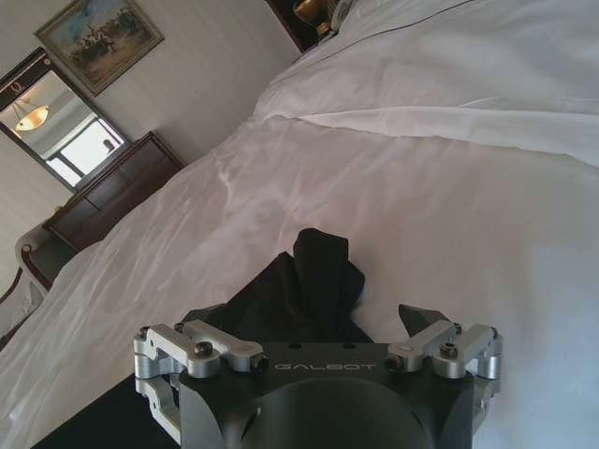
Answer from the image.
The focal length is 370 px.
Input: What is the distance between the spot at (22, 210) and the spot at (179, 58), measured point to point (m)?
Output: 1.96 meters
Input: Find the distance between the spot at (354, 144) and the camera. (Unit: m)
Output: 0.51 meters
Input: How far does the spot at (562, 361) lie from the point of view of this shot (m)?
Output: 0.18 meters
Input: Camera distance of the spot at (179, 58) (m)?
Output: 3.30 meters
